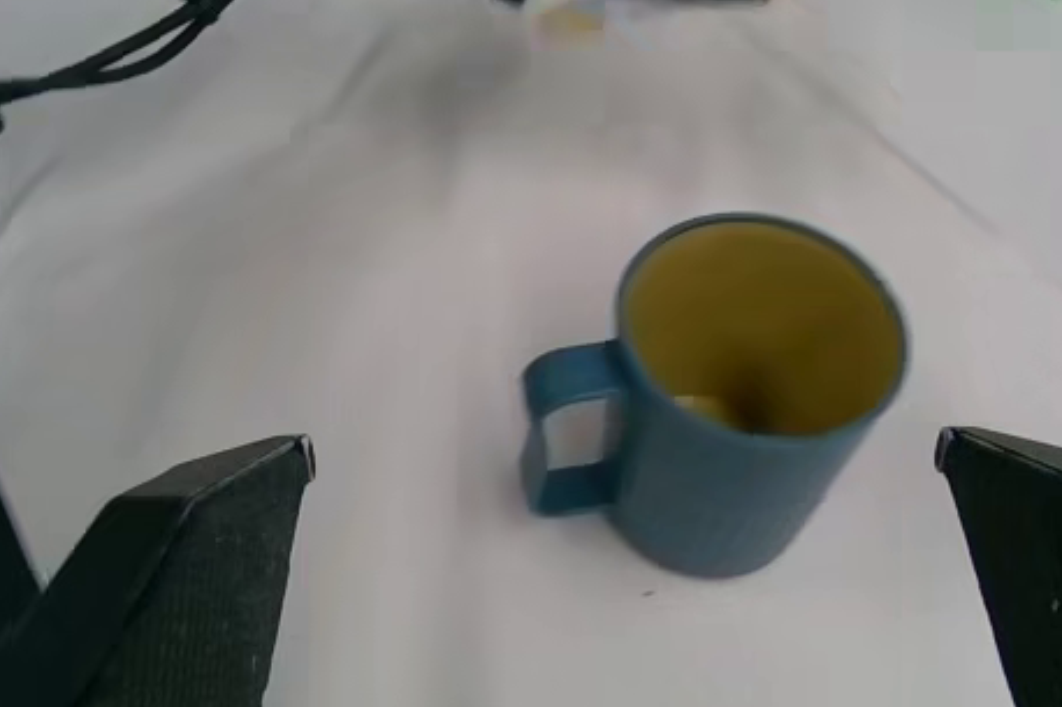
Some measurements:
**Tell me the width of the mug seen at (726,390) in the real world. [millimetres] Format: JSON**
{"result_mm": 72}

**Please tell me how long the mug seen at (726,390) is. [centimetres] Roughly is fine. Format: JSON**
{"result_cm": 11}

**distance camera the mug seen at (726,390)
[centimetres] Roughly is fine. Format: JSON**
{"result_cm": 31}

